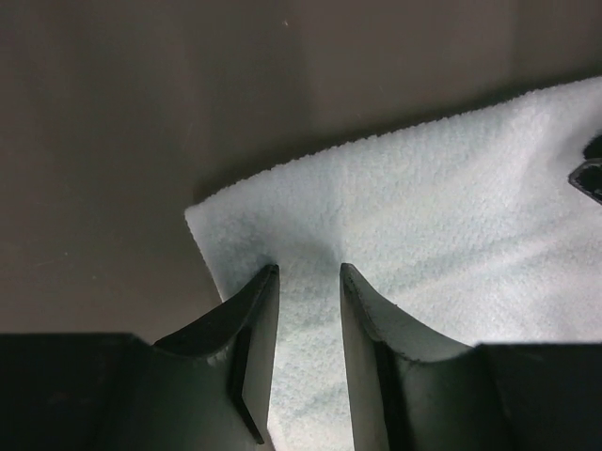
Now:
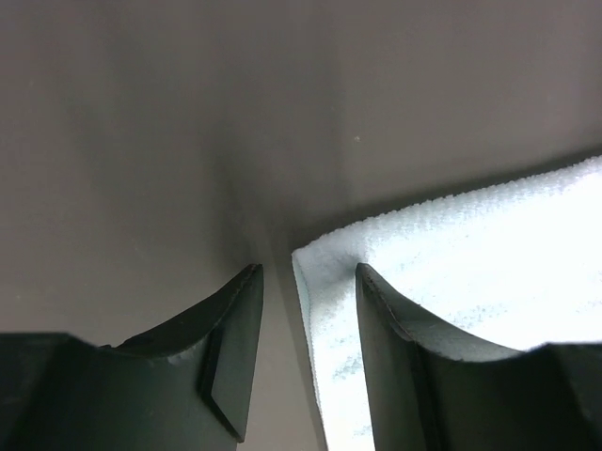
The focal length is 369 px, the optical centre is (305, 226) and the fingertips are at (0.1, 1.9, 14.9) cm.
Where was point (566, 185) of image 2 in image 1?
[504, 123]
